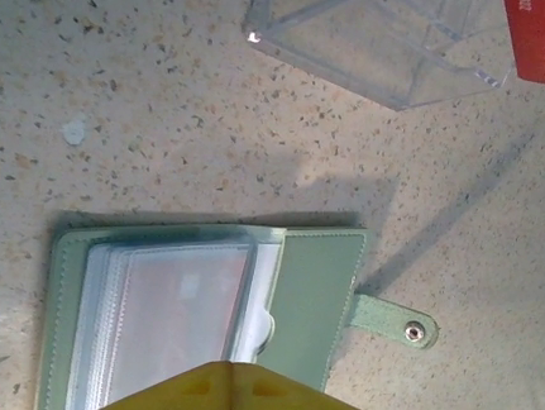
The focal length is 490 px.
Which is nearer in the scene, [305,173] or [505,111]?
[305,173]

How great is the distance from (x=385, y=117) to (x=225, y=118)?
95 millimetres

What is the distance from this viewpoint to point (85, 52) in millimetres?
147

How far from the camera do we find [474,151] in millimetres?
314

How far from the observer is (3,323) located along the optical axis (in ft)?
0.514

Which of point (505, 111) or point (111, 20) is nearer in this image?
point (111, 20)

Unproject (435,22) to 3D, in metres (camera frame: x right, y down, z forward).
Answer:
(0.079, -0.090, 0.250)

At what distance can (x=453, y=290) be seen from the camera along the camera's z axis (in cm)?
35.6

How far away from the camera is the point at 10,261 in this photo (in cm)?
15.2

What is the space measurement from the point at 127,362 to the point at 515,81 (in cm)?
28.0

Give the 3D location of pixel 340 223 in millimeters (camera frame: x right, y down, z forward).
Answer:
(34, 9, 254)

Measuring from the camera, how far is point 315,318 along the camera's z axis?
25.1cm

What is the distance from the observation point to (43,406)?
168 mm

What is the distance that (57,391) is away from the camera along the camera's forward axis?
0.555ft

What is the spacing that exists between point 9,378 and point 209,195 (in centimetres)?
9.9

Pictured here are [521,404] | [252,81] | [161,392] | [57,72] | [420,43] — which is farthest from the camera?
[521,404]

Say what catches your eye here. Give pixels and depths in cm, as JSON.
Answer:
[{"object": "reddish credit card", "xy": [180, 311], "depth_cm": 18.8}]

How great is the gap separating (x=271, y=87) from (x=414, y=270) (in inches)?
6.64
